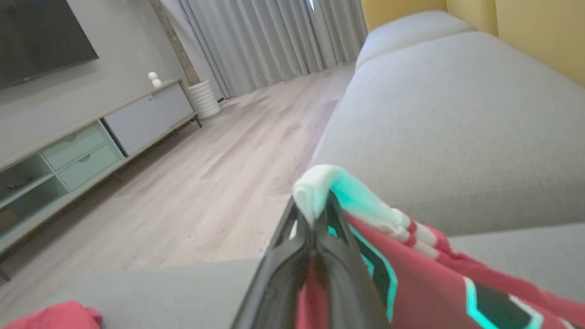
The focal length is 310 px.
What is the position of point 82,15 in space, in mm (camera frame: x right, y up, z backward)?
(-1661, 1183, -2524)

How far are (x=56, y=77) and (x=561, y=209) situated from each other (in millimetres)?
2855

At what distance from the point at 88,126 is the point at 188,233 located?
4.198ft

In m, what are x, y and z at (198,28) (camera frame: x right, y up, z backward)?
(-1.089, 1.579, -3.689)

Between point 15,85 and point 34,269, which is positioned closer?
point 34,269

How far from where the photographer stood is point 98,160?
2.09 m

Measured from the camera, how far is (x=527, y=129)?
456 mm

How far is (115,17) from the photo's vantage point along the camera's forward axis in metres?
2.80

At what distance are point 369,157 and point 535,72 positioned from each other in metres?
0.44

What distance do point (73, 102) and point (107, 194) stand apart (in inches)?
29.35

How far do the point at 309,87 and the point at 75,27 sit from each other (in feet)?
6.13

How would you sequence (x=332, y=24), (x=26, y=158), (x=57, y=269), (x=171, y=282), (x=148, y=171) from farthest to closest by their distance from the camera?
1. (x=332, y=24)
2. (x=148, y=171)
3. (x=26, y=158)
4. (x=57, y=269)
5. (x=171, y=282)

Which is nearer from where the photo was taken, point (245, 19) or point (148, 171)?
point (148, 171)

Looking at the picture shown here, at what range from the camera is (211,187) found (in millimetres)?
1652

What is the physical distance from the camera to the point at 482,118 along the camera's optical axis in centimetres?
52.1

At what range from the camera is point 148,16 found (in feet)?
10.31

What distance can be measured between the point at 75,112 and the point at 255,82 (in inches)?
77.18

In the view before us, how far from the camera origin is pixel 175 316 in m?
0.35

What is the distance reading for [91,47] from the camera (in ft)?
8.04

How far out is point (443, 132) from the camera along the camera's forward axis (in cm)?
52.5

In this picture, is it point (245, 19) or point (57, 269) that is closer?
point (57, 269)

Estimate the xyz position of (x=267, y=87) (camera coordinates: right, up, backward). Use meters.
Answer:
(-0.295, 0.902, -3.698)

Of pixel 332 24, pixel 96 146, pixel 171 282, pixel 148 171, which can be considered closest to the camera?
pixel 171 282
